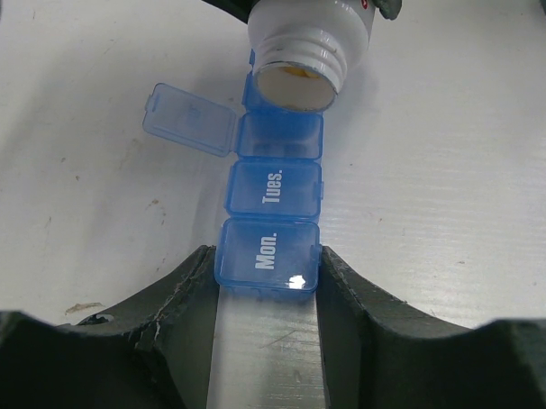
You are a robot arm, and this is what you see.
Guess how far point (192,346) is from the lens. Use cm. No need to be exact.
Point (192,346) sits about 10 centimeters away.

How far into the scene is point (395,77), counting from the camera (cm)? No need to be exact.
20 centimeters from the camera.

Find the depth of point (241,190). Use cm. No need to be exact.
It's roughly 15 centimeters from the lens.

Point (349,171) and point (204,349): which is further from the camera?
That would be point (349,171).

